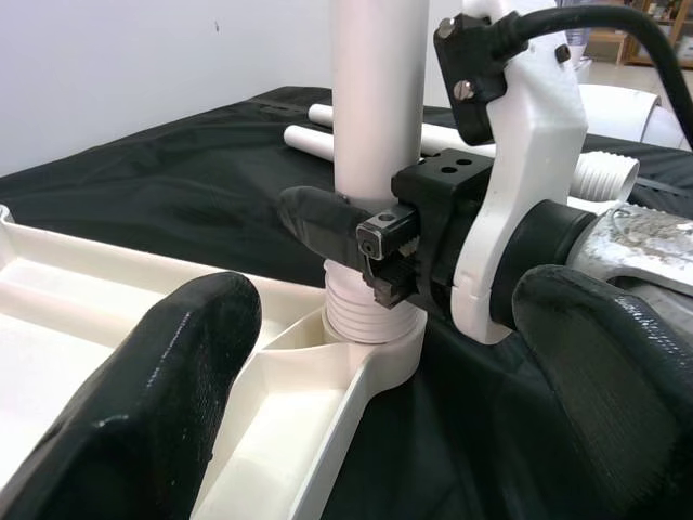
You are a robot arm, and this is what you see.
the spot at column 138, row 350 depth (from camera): 6 cm
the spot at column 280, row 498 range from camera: 19 cm
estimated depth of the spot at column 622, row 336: 7 cm
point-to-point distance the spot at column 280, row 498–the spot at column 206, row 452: 13 cm
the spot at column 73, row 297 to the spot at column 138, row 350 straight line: 28 cm
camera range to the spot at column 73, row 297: 30 cm
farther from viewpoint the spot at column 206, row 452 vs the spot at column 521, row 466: the spot at column 521, row 466
